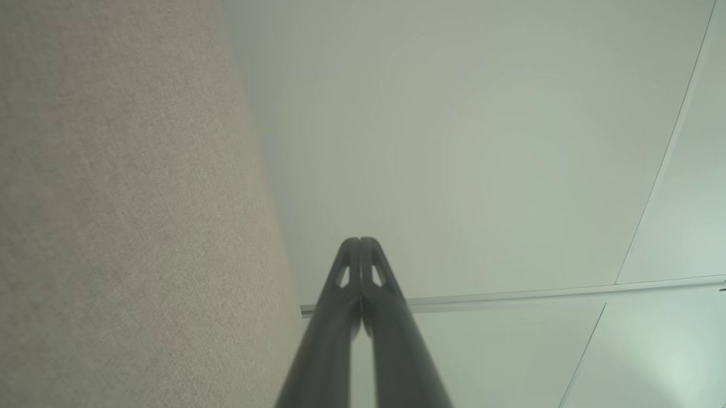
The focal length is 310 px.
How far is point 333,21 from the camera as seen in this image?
63.0 cm

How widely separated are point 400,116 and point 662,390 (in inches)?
61.80

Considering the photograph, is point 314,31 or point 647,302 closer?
point 314,31

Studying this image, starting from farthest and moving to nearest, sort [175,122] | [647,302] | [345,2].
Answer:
[647,302] > [345,2] > [175,122]

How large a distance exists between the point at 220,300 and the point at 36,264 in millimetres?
148

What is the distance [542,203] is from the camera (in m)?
0.80

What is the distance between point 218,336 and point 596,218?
95.1cm

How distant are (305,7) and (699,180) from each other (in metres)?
1.05

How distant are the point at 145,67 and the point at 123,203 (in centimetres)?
9.4

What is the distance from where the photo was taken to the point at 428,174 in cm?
76.7

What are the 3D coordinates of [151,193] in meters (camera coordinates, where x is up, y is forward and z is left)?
(0.006, 0.192, 0.132)

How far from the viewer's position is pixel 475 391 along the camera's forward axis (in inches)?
45.00

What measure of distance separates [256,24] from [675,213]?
3.784 feet

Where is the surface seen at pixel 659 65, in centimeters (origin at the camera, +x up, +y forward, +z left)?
(30.0, 64.6, -63.8)

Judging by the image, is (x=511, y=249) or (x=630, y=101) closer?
(x=630, y=101)

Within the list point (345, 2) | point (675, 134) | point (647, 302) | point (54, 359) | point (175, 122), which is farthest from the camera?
point (647, 302)

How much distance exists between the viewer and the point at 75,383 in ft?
0.42

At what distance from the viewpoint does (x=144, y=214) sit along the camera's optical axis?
0.599 ft

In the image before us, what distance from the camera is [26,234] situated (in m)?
0.12

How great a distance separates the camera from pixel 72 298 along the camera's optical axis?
5.27 inches

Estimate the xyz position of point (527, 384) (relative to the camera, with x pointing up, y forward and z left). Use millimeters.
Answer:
(-701, 1130, -638)

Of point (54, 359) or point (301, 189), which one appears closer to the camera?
point (54, 359)

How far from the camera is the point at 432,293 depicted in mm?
933
